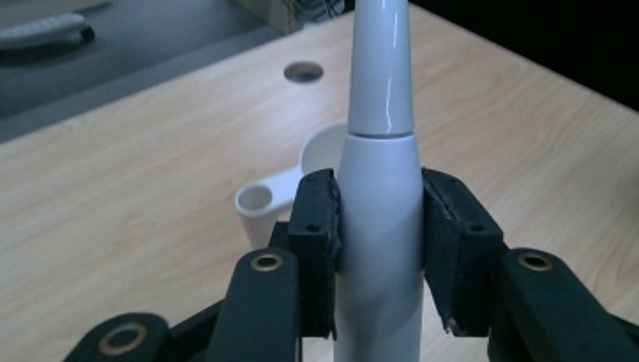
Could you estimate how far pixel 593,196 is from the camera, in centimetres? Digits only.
34
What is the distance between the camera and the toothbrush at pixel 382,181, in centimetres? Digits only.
9
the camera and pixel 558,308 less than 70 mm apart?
Yes
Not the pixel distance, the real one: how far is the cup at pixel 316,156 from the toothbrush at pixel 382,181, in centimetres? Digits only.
27
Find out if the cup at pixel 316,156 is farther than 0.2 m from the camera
Yes
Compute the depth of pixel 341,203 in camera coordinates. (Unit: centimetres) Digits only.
9
